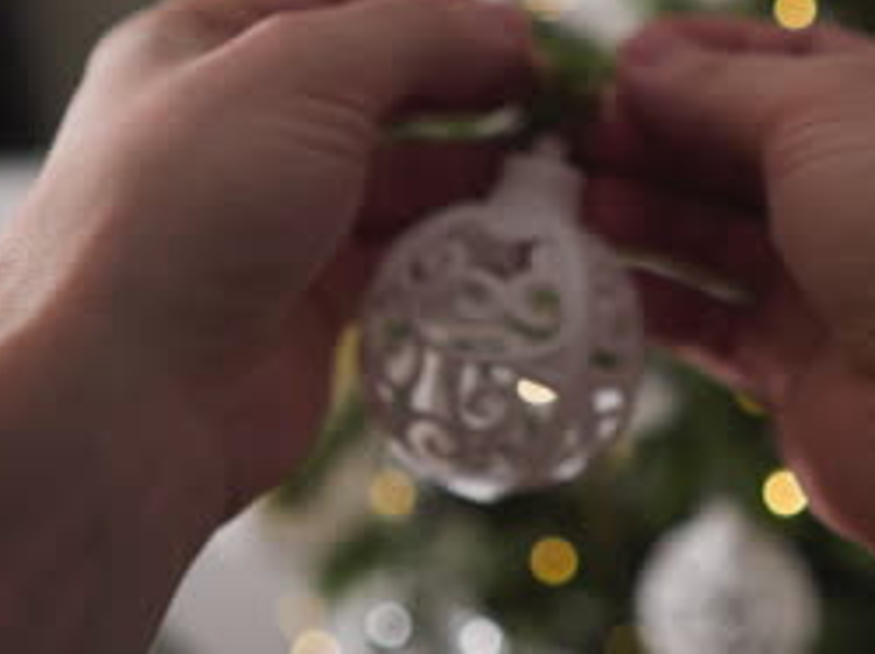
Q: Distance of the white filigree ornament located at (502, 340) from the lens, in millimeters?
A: Around 279 mm
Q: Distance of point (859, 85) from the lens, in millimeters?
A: Around 299 mm
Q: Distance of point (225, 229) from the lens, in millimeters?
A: Around 273 mm
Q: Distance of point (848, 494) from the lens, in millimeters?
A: Around 316 mm
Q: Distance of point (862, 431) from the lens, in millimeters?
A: Around 311 mm
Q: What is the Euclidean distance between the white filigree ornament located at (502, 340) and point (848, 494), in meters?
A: Around 0.100 m
